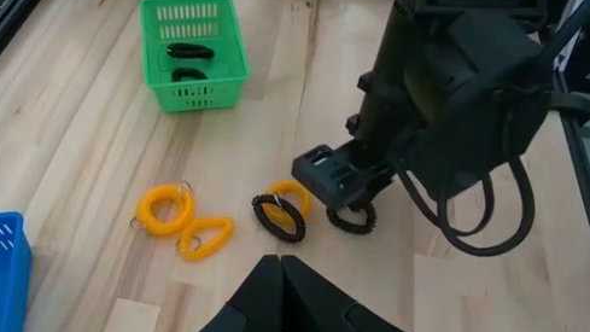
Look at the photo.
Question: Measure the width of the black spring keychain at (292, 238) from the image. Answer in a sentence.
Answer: A gripper closing on the black spring keychain at (292, 238) needs an opening of about 3.6 centimetres.

